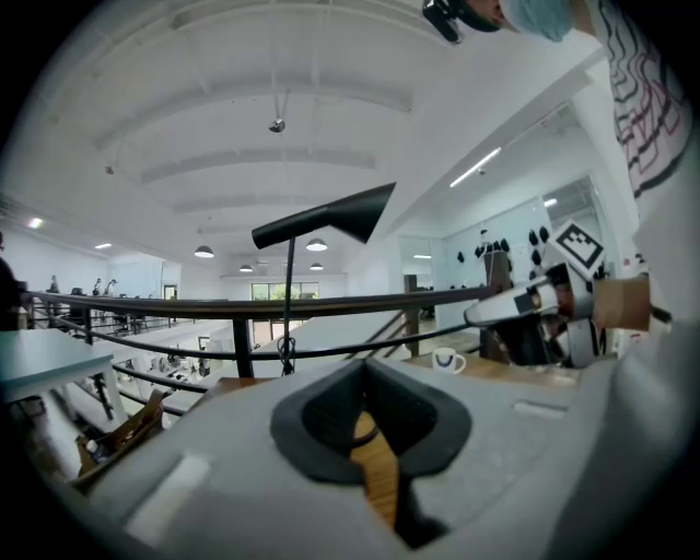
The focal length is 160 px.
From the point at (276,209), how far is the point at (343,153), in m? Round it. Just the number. 2.7
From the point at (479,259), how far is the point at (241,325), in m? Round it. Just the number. 4.5
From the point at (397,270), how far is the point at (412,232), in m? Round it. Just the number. 1.2
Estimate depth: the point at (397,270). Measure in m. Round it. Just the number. 4.0
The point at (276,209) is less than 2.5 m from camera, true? Nope
